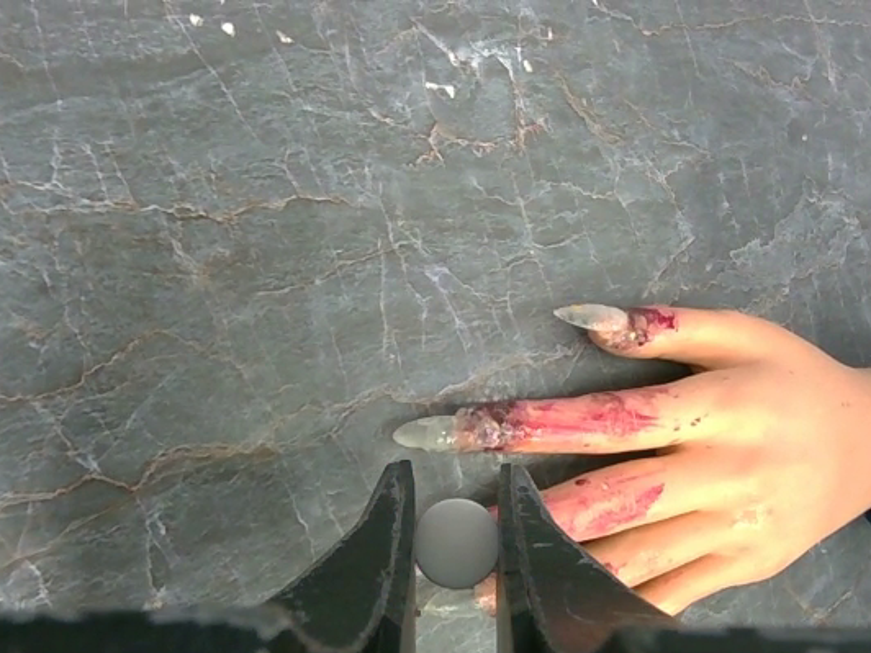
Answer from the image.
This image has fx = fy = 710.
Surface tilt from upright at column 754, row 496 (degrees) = 67
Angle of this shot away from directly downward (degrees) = 31
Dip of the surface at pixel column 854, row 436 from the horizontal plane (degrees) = 6
